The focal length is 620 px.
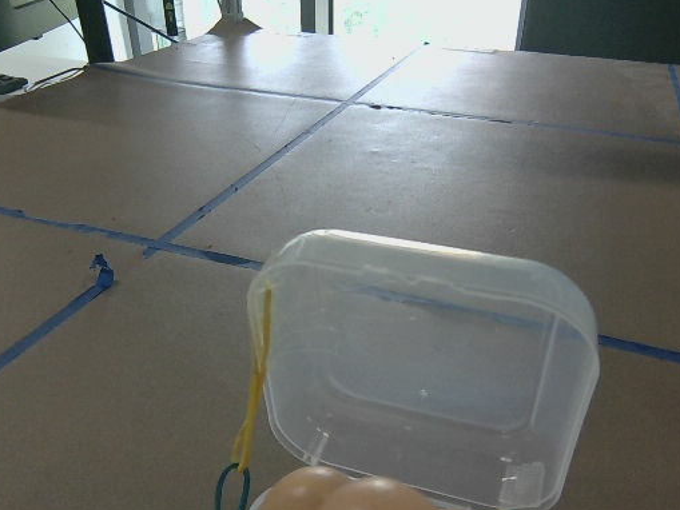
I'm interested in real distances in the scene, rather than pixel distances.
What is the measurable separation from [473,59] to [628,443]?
0.845 m

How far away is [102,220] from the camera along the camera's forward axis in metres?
0.503

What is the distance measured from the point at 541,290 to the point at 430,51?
0.985m

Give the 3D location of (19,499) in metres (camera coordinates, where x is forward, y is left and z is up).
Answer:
(0.266, 0.139, -0.106)

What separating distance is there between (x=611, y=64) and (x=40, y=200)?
2.876 ft

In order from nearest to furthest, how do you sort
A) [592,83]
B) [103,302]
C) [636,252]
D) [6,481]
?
[6,481], [103,302], [636,252], [592,83]

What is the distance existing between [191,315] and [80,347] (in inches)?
2.59

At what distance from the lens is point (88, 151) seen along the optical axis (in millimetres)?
642

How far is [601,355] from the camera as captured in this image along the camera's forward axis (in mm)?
356

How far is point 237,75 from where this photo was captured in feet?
3.037

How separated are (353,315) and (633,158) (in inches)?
20.87

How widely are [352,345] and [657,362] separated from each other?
0.222 meters

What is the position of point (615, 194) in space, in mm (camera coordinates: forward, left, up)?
(553, -245, 54)

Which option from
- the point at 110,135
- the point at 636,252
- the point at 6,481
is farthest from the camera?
the point at 110,135

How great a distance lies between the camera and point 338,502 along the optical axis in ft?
0.539

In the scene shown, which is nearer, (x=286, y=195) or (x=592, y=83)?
(x=286, y=195)

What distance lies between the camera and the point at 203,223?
49.9cm

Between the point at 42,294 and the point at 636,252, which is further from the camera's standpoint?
the point at 636,252

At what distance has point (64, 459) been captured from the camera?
0.286 metres

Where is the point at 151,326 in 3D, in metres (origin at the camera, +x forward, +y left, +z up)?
(0.378, 0.114, -0.043)

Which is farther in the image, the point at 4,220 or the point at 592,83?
the point at 592,83

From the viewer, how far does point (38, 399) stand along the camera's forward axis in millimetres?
321

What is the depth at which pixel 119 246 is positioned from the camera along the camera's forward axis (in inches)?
18.32
